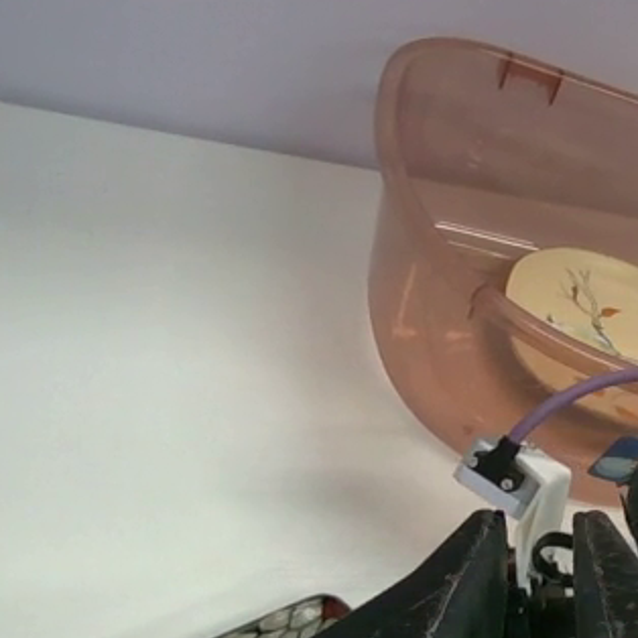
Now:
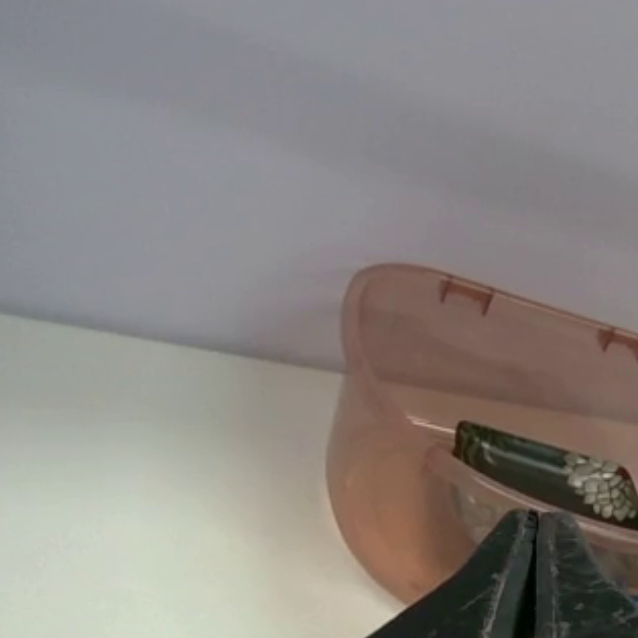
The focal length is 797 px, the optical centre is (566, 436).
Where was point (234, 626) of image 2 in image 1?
[268, 479]
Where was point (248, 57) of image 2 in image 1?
out of view
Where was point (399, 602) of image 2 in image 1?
[450, 448]
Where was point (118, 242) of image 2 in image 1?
[108, 9]
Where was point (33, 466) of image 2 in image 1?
[36, 291]
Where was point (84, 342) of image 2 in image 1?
[87, 136]
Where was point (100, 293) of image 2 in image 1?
[98, 75]
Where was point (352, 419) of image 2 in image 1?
[390, 242]
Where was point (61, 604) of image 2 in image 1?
[76, 455]
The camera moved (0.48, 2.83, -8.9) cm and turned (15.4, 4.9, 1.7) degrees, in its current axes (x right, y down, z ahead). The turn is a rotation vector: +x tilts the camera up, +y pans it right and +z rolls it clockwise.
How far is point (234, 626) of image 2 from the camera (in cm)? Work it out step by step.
Same point in image 1: (268, 479)
Lens distortion: small
With the camera's turn undone = (268, 479) rotated by (-15.4, -4.9, -1.7) degrees = (173, 720)
Shift in y = 720 - 626 = 94 px
Pixels from centre = 720 - 436 = 284 px
Depth = (focal length * move down - pixels from centre * move ahead) / shift = (797 * 2.83 - 284 * (-8.9)) / 94 = (2255.51 - (-2527.6)) / 94 = 4783.11 / 94 = 50.9 cm
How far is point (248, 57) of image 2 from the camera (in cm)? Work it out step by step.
Same point in image 1: out of view, so can't triangulate
Depth ~ 61.0 cm
